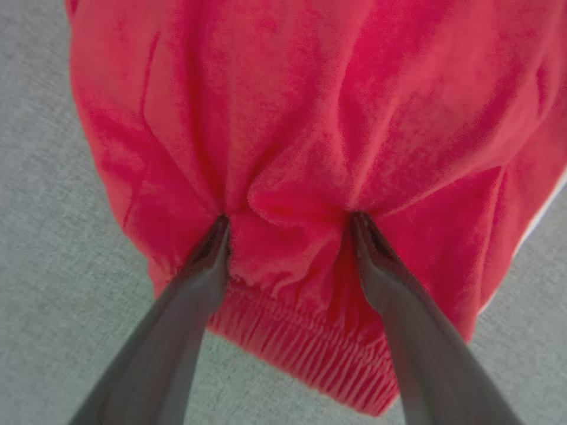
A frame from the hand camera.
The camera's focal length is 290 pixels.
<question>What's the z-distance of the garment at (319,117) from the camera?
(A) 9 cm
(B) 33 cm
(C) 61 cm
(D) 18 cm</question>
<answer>(A)</answer>
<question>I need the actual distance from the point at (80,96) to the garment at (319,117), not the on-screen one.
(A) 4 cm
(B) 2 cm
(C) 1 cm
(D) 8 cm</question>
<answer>(D)</answer>
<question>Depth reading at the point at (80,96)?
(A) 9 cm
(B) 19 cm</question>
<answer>(A)</answer>
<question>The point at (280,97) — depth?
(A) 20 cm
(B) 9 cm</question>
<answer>(B)</answer>
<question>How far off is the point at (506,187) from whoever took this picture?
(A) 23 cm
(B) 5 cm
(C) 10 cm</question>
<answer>(C)</answer>
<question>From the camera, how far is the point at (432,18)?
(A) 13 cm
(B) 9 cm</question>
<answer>(B)</answer>
